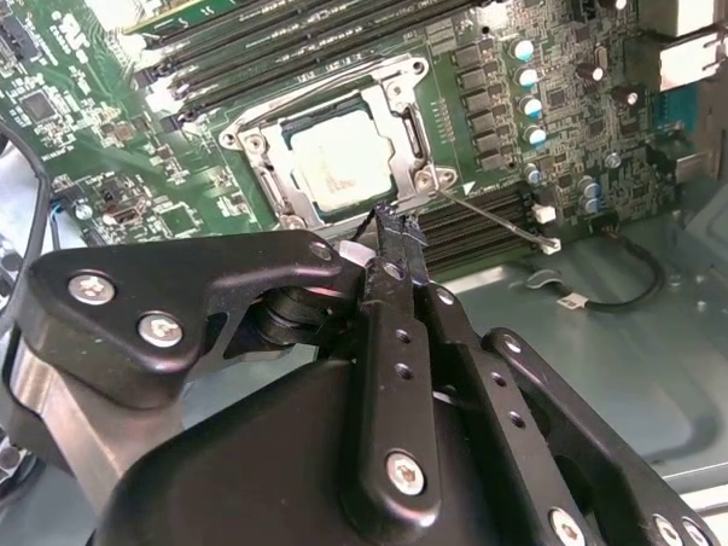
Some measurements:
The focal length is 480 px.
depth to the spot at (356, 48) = 0.205m
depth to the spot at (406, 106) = 0.220m
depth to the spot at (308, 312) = 0.109m
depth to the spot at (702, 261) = 0.206m
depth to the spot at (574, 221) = 0.262m
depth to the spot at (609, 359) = 0.207m
